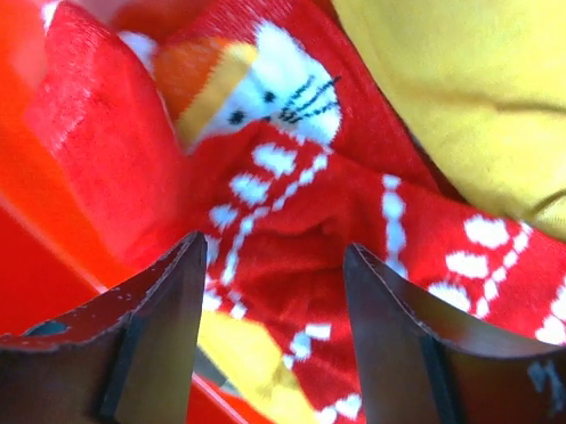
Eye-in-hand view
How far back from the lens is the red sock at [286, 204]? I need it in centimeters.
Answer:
15.1 centimeters
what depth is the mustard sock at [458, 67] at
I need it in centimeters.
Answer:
14.2 centimeters
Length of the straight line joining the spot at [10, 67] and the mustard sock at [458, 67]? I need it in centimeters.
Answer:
16.5 centimeters
